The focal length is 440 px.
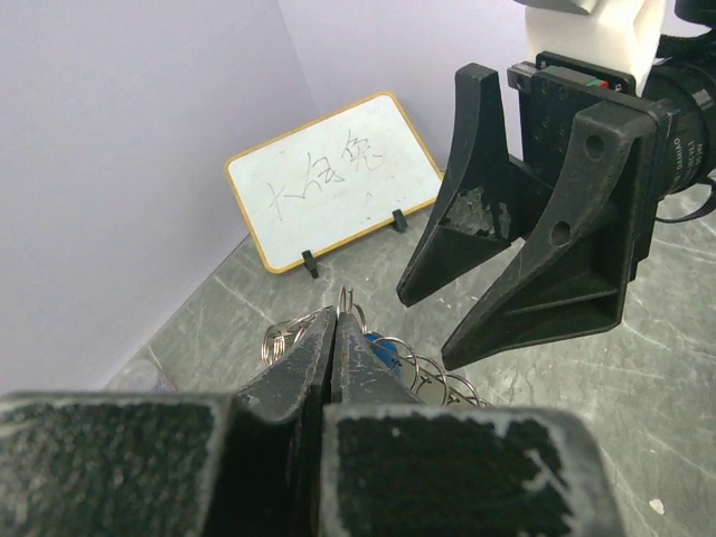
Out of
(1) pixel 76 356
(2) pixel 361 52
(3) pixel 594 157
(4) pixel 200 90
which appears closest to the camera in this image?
(3) pixel 594 157

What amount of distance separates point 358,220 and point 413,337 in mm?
217

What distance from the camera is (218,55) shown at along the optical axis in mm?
692

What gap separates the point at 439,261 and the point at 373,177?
1.524ft

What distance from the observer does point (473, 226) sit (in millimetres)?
229

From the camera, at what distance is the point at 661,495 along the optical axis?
336 millimetres

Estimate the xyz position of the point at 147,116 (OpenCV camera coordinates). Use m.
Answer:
(-0.300, -0.221, 0.621)

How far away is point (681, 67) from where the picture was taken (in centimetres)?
18.4

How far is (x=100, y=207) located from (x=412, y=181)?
0.445m

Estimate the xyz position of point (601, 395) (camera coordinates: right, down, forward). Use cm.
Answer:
(22.7, 11.5, 40.4)

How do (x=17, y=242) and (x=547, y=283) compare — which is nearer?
(x=547, y=283)

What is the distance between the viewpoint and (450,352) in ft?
0.645

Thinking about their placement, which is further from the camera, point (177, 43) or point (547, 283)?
point (177, 43)

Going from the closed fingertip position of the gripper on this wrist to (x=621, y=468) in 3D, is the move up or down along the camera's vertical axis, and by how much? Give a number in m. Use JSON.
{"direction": "down", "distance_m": 0.144}

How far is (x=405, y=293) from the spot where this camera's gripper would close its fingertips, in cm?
9.2

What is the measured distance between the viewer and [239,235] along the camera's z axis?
80.2 cm

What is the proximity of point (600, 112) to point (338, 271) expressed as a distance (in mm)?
516

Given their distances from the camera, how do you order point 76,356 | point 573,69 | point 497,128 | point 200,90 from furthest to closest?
point 200,90 > point 76,356 > point 497,128 > point 573,69

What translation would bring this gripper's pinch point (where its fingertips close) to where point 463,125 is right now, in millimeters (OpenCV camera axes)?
(49, -88, 58)

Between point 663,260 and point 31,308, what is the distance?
762mm

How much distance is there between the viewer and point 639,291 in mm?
471

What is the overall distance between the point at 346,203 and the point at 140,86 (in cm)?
33.1

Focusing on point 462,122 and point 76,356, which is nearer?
point 462,122

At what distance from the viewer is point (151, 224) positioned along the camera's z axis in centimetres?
66.0

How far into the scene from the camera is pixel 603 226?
6.65 inches

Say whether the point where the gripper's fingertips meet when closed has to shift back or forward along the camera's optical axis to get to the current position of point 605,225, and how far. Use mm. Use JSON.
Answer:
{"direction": "forward", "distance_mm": 19}

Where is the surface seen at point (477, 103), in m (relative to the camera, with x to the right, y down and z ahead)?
(0.053, -0.075, 0.194)
